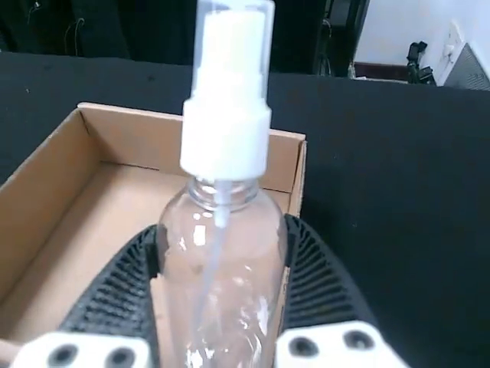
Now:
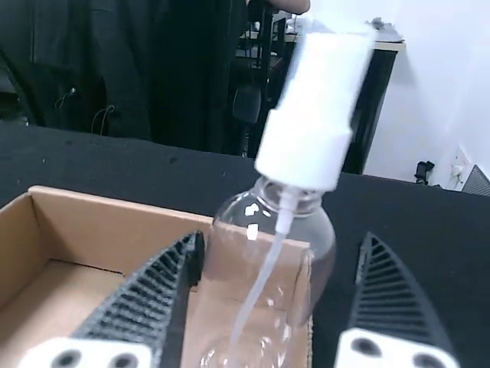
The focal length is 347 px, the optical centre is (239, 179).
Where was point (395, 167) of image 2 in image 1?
[387, 51]
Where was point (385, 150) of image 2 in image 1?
[378, 34]
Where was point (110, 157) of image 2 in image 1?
[89, 79]
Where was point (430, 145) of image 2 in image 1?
[424, 23]
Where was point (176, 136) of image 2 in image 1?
[154, 44]
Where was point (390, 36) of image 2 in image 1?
out of view
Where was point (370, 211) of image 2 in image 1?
[334, 108]
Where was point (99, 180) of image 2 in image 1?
hidden
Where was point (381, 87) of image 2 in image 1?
out of view
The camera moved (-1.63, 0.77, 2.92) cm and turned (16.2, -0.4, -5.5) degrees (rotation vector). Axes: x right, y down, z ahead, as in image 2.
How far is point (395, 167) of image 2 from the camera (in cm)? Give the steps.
Match in image 1: (387, 51)
Lens distortion: small
With the camera's turn undone = (387, 51) rotated by (-16.2, 0.4, 5.5) degrees = (388, 168)
Shift in x = 388 − 395 = -7 px, too small to triangulate
Depth by eye ≈ 152.1 cm
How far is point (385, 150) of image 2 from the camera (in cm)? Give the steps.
Match in image 1: (378, 34)
Lens distortion: small
With the camera's turn undone = (378, 34) rotated by (-16.2, 0.4, 5.5) degrees = (379, 152)
Shift in x = 379 − 385 = -6 px, too small to triangulate
Depth by eye ≈ 152.8 cm
